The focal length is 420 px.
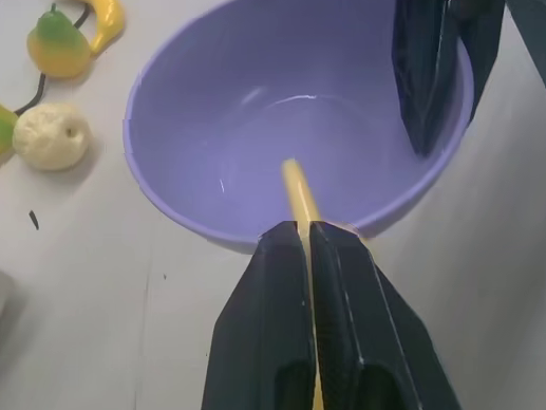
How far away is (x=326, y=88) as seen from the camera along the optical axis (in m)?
0.20

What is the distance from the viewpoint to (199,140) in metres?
0.19

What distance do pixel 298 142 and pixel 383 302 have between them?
0.438 ft

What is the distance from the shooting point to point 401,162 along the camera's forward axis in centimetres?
16.6

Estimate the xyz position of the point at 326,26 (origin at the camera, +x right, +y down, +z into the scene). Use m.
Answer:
(0.024, -0.079, 0.184)

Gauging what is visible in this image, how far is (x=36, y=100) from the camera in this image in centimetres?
44.9

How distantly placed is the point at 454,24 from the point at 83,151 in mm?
347

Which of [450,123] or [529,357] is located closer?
[450,123]

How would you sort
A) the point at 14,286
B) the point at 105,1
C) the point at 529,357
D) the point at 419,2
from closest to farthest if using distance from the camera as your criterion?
1. the point at 419,2
2. the point at 529,357
3. the point at 14,286
4. the point at 105,1

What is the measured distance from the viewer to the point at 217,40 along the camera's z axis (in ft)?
0.61

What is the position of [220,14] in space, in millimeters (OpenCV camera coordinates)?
(-23, -83, 181)

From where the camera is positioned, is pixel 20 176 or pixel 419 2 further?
pixel 20 176

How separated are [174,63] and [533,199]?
0.968ft

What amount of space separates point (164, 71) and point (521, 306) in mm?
278

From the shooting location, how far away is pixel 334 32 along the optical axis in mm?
184

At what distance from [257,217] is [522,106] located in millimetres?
319

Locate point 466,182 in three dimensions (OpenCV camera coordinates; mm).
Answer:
(159, -19, 340)

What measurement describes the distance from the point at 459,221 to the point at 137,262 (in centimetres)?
26.2

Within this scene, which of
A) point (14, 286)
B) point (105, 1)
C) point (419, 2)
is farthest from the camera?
point (105, 1)

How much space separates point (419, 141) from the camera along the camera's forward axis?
14.7 cm

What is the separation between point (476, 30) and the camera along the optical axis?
0.14 meters

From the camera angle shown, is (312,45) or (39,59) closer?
(312,45)

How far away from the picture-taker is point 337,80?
0.642ft
